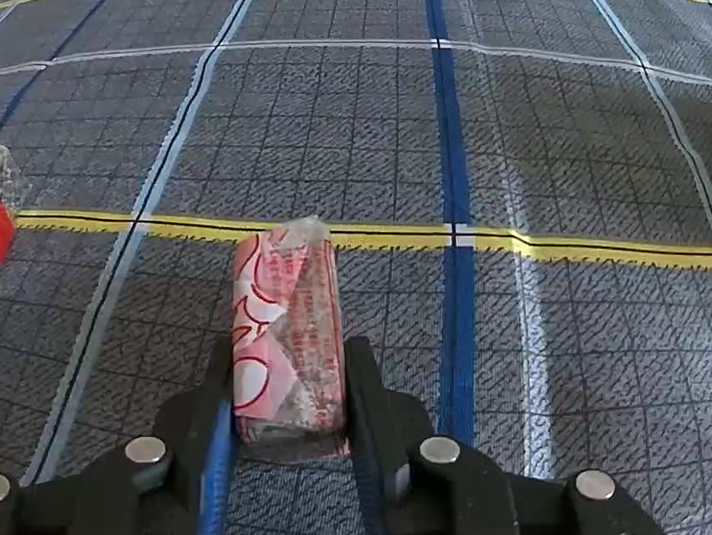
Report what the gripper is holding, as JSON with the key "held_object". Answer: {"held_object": "small pink and white wrapped packet with red markings"}
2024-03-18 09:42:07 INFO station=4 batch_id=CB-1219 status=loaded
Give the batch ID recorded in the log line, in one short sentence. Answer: The batch ID is CB-1219.
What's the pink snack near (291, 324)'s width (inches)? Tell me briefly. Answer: 0.9 in wide.
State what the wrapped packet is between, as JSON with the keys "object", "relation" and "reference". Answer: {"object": "wrapped packet", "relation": "between", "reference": "gripper jaws"}
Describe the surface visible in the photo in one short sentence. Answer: It is a dark grey fabric with a grid of blue, yellow and white stripes.
